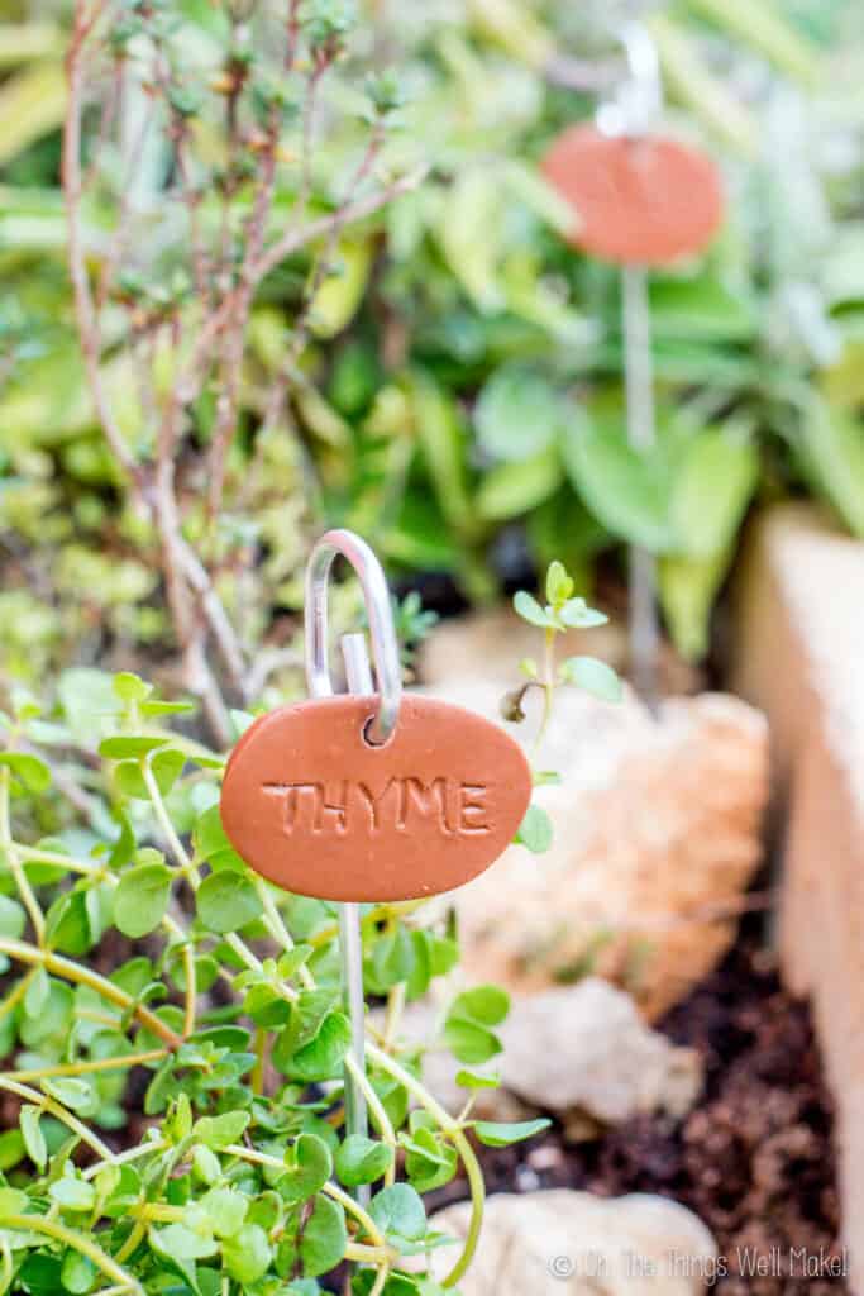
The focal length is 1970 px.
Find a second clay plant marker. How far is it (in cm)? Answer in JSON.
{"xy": [636, 234], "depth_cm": 55.7}
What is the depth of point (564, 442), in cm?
61.9
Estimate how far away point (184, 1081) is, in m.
0.327
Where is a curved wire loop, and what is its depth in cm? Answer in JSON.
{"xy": [375, 615], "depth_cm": 28.6}
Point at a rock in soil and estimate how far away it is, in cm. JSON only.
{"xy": [625, 849], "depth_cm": 49.2}
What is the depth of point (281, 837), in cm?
29.8
